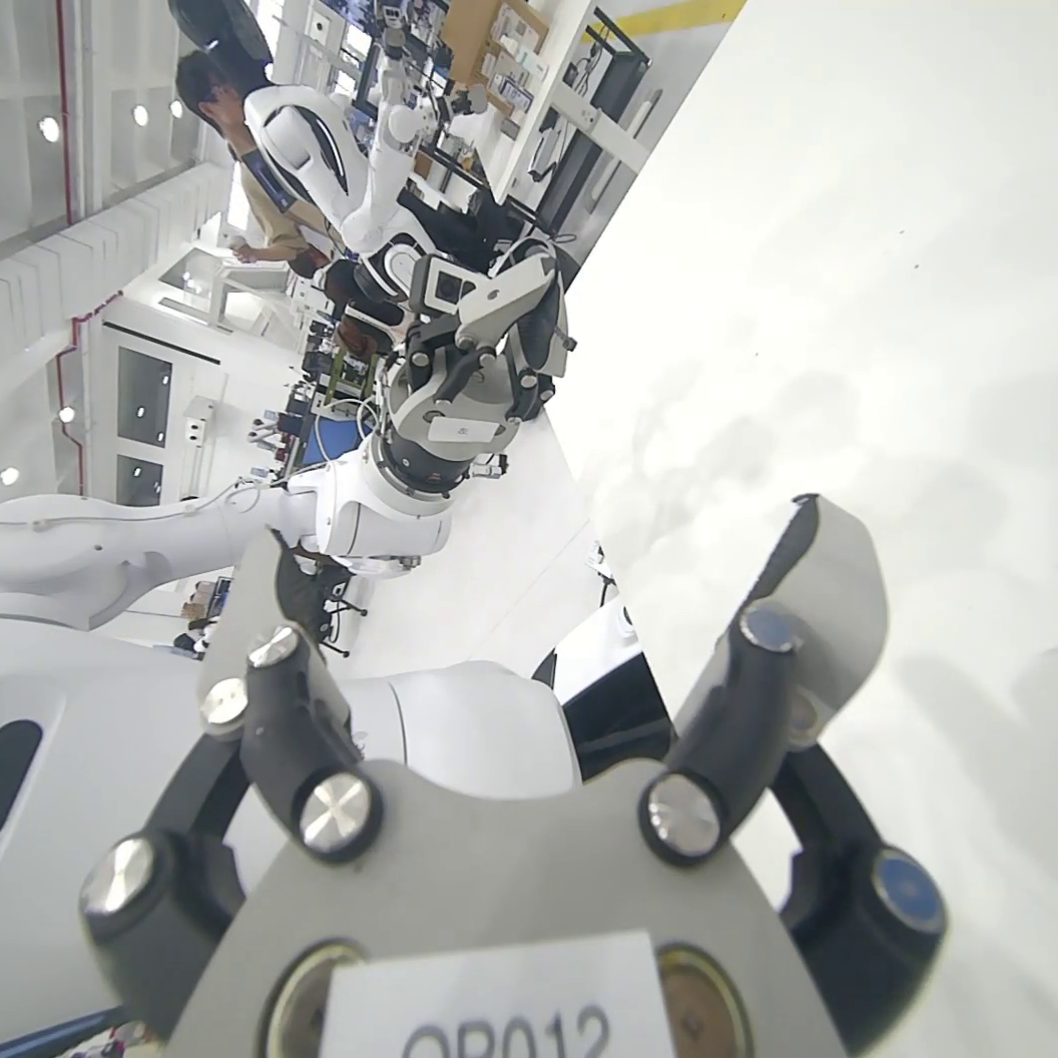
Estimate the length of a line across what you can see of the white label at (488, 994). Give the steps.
Actual span ≈ 3.2 cm
Edges: (330, 994), (661, 994)
Span in pixels = 661 - 330 = 331 px
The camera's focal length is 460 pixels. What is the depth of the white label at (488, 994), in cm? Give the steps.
Depth = focal length * actual span / span in pixels = 460 * 3.2 / 331 = 4.4 cm
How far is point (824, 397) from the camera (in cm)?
27.2
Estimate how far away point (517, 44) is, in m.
1.309
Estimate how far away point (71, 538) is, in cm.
43.4
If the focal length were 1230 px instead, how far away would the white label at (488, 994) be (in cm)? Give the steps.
Depth = focal length * actual span / span in pixels = 1230 * 3.2 / 331 = 11.9 cm
